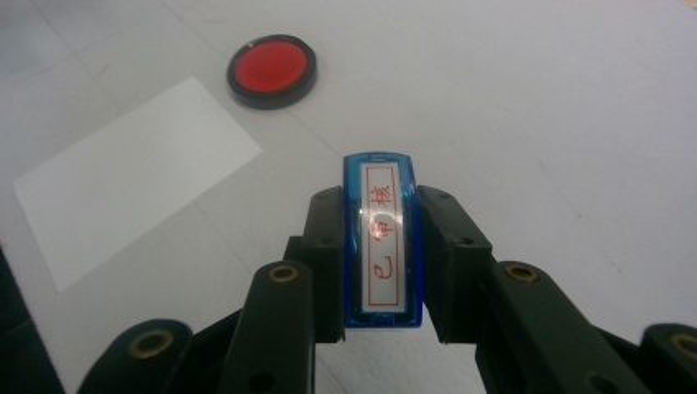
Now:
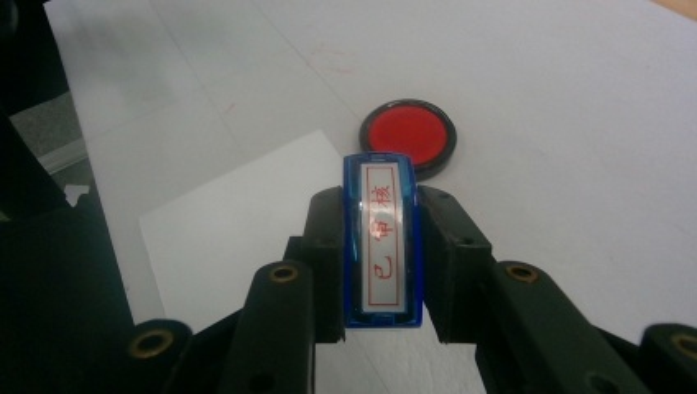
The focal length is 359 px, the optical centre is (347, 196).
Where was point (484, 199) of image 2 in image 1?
[343, 113]
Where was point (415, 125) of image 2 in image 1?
[277, 57]
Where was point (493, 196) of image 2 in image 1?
[352, 109]
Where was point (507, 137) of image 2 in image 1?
[365, 58]
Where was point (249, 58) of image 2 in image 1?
[120, 21]
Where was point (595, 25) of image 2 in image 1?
out of view
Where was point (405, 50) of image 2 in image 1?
out of view
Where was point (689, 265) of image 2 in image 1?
[512, 138]
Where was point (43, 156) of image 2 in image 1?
out of view
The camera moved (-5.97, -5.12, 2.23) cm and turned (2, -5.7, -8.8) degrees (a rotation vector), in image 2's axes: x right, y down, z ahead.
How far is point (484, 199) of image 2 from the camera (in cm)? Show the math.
In image 1: (343, 113)
Lens distortion: small
Corrected for the turn = (343, 113) rotated by (-2, 5.7, 8.8) degrees = (390, 129)
Parallax in x = 390 - 484 = -94 px
Pixels from centre = 390 - 347 = 43 px
Depth = (focal length · move right - pixels from centre · move ahead) / parallax = (359 · (-5.97) - 43 · 2.23) / (-94) = (-2143.23 - 95.89) / (-94) = -2239.12 / (-94) = 23.8 cm
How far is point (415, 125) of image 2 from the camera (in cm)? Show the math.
In image 1: (277, 57)
Lens distortion: small
Corrected for the turn = (277, 57) rotated by (-2, 5.7, 8.8) degrees = (334, 67)
Parallax in x = 334 - 415 = -81 px
Pixels from centre = 334 - 347 = -13 px
Depth = (focal length · move right - pixels from centre · move ahead) / parallax = (359 · (-5.97) - (-13) · 2.23) / (-81) = (-2143.23 - (-28.99)) / (-81) = -2114.24 / (-81) = 26.1 cm
